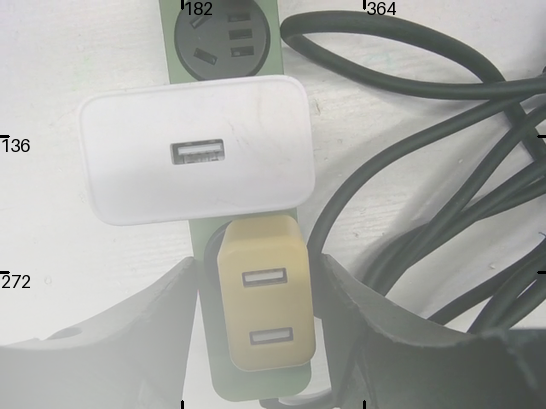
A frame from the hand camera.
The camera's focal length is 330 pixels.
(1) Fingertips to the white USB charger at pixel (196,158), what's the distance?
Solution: roughly 0.066m
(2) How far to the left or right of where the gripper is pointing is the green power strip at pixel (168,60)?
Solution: left by 0.034m
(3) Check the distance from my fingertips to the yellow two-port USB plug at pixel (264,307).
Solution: roughly 0.047m
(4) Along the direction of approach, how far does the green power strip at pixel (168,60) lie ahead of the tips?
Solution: roughly 0.047m
